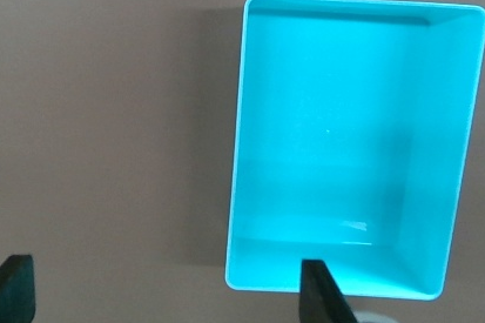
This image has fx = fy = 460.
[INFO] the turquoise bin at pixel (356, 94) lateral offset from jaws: 20.5 cm right
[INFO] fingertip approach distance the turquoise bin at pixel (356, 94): 39.7 cm
